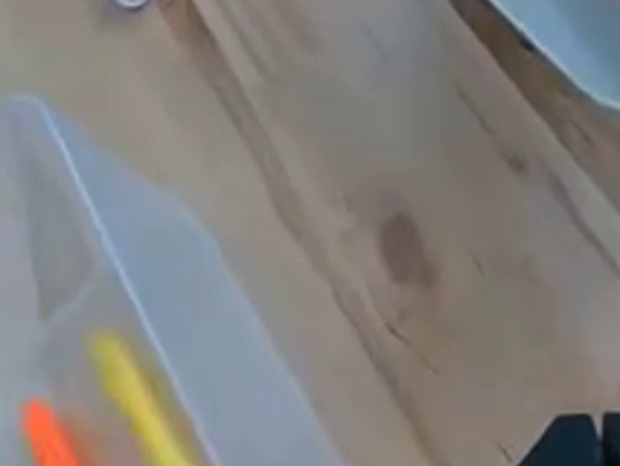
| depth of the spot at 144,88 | 18 inches |
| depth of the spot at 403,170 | 14 inches |
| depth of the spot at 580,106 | 12 inches |
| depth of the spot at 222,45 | 17 inches |
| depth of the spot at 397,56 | 14 inches |
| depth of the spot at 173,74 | 17 inches |
